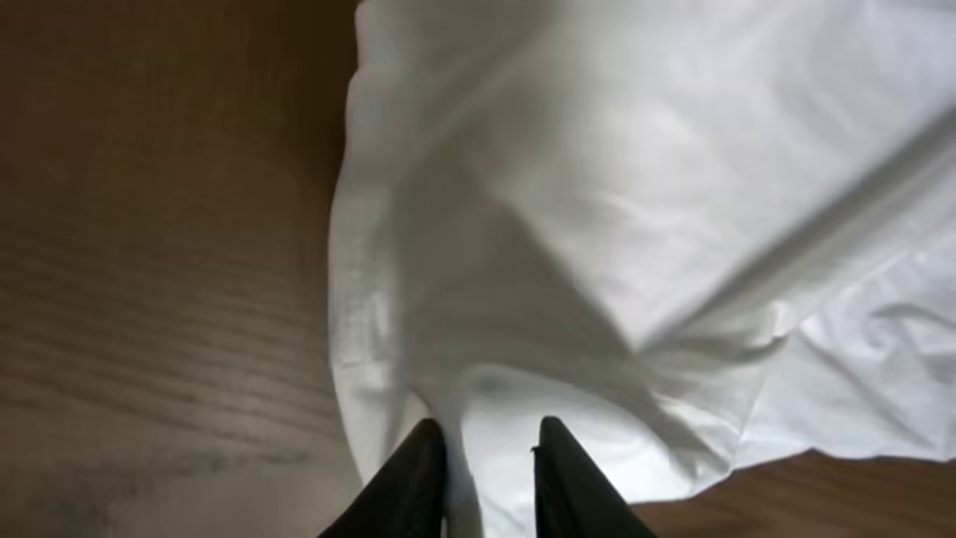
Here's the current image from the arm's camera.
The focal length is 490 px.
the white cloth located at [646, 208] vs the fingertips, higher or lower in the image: higher
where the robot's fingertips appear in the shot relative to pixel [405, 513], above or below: above
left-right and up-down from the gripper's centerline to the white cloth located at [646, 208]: right by 7.0 centimeters, up by 0.5 centimeters
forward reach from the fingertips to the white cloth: 12.6 centimeters
